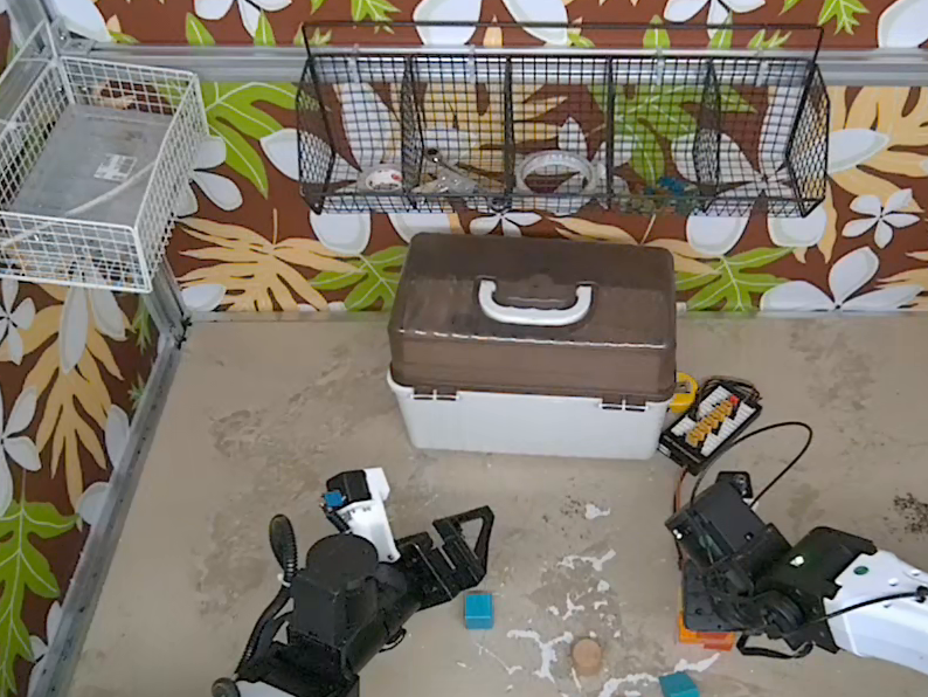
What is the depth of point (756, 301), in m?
1.255
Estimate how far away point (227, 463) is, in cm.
107.7
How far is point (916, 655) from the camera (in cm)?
55.6
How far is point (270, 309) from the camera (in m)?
1.266
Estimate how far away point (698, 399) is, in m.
1.109
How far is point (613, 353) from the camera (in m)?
0.904
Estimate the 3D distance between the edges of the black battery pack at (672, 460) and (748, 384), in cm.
15.0
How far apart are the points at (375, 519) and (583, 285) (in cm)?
35.9
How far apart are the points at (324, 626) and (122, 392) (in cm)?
65.4
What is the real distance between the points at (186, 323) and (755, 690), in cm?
92.1
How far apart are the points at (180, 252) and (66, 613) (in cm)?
49.0
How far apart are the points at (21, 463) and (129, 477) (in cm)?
20.9
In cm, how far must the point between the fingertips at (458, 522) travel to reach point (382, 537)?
10.7
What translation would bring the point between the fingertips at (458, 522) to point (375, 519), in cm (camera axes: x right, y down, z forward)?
-6.8, -1.4, -8.3
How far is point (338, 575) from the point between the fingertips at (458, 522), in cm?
21.6
